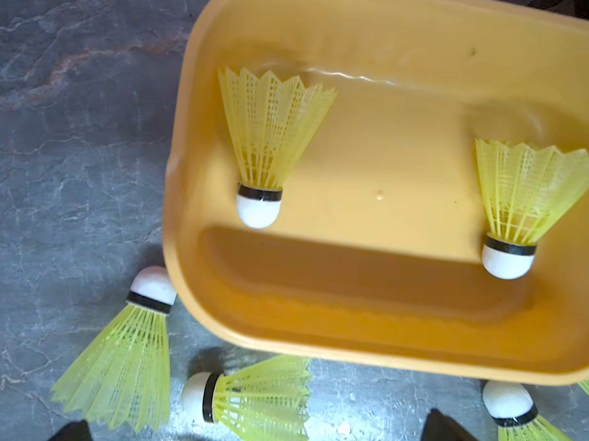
please estimate depth for the spot at [476, 200] Answer: 24.4 centimeters
Which is nearer in depth, the spot at [500, 223] or the spot at [510, 32]? Answer: the spot at [510, 32]
How far from the camera would you say the spot at [250, 185] is? Answer: 19.3 centimeters
Hey, which is nearer the camera, the spot at [555, 44] or the spot at [474, 156]? Answer: the spot at [555, 44]
If you measured straight from the spot at [510, 32] to the spot at [476, 200] with a ruler, what would you get? Answer: 9.5 centimeters
Is the spot at [97, 141] less than 33 centimeters away from where the picture was taken? Write 1 for yes and 0 for no. Answer: 1
